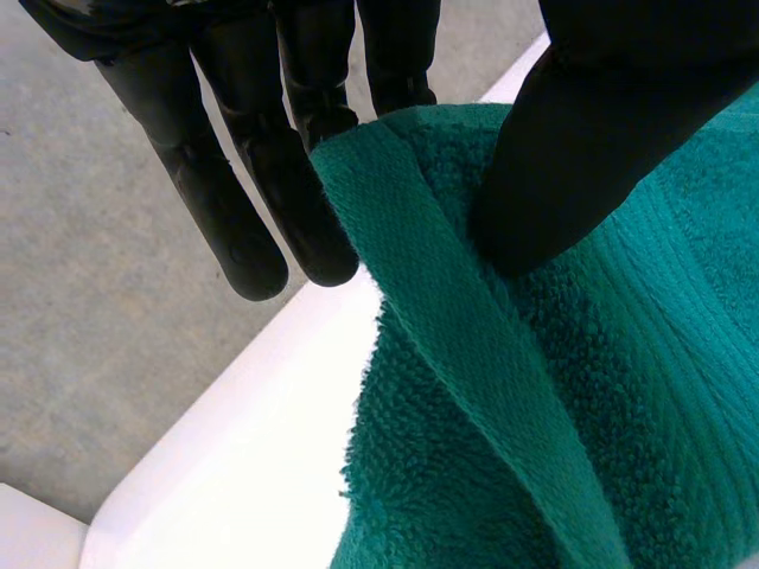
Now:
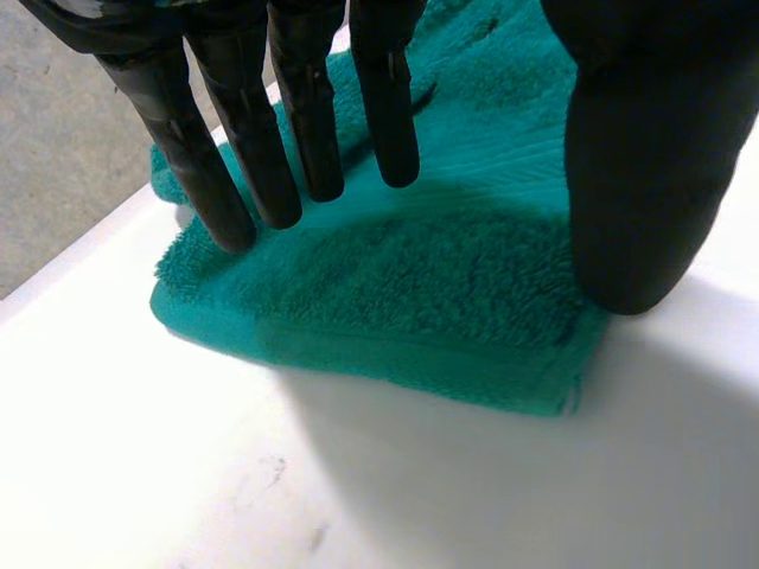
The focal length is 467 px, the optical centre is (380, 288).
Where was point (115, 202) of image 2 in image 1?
[221, 367]
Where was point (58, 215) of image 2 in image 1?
[176, 386]
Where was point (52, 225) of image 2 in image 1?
[171, 396]
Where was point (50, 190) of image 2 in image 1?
[169, 367]
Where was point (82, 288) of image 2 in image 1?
[228, 484]
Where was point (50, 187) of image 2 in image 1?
[169, 365]
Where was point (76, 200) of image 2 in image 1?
[189, 372]
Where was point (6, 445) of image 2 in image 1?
out of view
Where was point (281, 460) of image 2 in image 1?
out of view
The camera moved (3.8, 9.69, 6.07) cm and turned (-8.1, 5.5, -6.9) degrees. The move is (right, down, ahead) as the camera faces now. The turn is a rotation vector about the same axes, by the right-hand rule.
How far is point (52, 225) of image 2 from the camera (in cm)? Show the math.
In image 1: (171, 396)
Lens distortion: small
Corrected for the turn = (171, 396) rotated by (8.1, -5.5, 6.9) degrees = (111, 303)
Disparity in y = 303 - 225 = 78 px
Pixels from centre = 303 - 288 = 15 px
Depth = (focal length × move down - pixels from centre × move ahead) / disparity = (467 × 9.69 - 15 × 6.07) / 78 = (4525.23 - 91.05) / 78 = 4434.18 / 78 = 56.8 cm
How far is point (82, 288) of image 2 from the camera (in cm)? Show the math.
In image 1: (228, 484)
Lens distortion: small
Corrected for the turn = (228, 484) rotated by (8.1, -5.5, 6.9) degrees = (166, 394)
Disparity in y = 394 - 288 = 106 px
Pixels from centre = 394 - 288 = 106 px
Depth = (focal length × move down - pixels from centre × move ahead) / disparity = (467 × 9.69 - 106 × 6.07) / 106 = (4525.23 - 643.42) / 106 = 3881.81 / 106 = 36.6 cm
